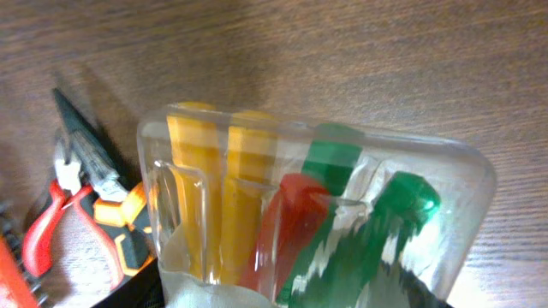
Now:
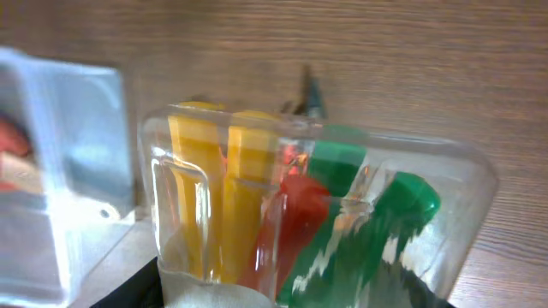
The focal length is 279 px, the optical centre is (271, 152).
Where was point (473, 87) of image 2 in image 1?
[295, 43]
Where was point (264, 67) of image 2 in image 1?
[0, 91]
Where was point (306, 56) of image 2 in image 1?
[45, 60]
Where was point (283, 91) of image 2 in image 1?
[43, 118]
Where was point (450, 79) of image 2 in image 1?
[257, 39]
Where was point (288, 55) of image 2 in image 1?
[22, 65]
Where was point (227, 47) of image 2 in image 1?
out of view
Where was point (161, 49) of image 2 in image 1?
out of view
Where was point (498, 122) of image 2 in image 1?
[353, 86]
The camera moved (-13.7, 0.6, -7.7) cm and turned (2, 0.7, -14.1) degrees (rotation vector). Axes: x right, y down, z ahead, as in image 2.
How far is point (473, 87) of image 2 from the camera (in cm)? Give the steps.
Match in image 1: (295, 43)
Lens distortion: small
Without the rotation = (295, 43) rotated by (-2, -0.7, 14.1) degrees = (316, 63)
Disparity in x = 316 − 473 = -157 px
Pixels from centre = 316 − 271 = 45 px
Depth = (focal length × move right − pixels from centre × move ahead) ÷ disparity = (279 × (-13.7) − 45 × (-7.7)) ÷ (-157) = (-3822.3 − (-346.5)) ÷ (-157) = -3475.8 ÷ (-157) = 22.1 cm
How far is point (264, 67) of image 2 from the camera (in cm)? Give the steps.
Match in image 1: (0, 91)
Lens distortion: small
Without the rotation = (0, 91) rotated by (-2, -0.7, 14.1) degrees = (18, 36)
Disparity in x = 18 − 264 = -246 px
Pixels from centre = 18 − 271 = -253 px
Depth = (focal length × move right − pixels from centre × move ahead) ÷ disparity = (279 × (-13.7) − (-253) × (-7.7)) ÷ (-246) = (-3822.3 − 1948.1) ÷ (-246) = -5770.4 ÷ (-246) = 23.5 cm
